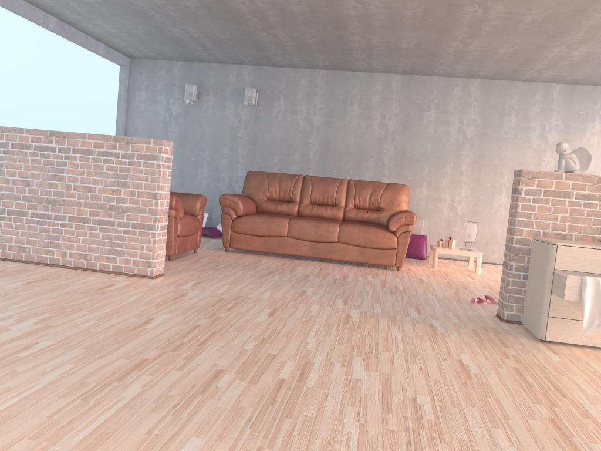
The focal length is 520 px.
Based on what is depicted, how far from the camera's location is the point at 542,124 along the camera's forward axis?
6907 millimetres

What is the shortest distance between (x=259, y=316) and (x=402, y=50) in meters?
4.08

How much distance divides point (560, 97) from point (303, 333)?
5733mm

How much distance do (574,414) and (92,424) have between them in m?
1.80

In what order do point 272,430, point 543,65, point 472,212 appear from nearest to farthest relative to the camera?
1. point 272,430
2. point 543,65
3. point 472,212

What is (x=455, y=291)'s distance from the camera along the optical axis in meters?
4.66

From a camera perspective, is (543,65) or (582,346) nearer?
(582,346)

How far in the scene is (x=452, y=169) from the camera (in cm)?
711

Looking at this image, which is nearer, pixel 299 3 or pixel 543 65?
pixel 299 3

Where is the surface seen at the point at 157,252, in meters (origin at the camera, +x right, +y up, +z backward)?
(-1.10, -0.20, -4.00)

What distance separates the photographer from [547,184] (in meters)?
3.50

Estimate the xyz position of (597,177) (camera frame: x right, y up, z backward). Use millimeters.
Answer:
(1968, 321, -3452)

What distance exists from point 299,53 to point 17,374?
5.42 meters

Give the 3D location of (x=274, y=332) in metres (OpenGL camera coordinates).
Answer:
(-0.14, -0.58, -2.82)

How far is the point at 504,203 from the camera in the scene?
7035 millimetres

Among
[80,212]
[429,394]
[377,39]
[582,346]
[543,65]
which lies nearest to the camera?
[429,394]

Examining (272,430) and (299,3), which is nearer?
(272,430)

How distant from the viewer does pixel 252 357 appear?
7.83 ft

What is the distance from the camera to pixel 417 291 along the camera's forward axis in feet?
14.7

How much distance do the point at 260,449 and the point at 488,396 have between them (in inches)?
42.9

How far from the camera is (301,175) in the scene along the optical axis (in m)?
6.53

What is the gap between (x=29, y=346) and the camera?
226 centimetres

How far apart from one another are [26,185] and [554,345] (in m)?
3.93
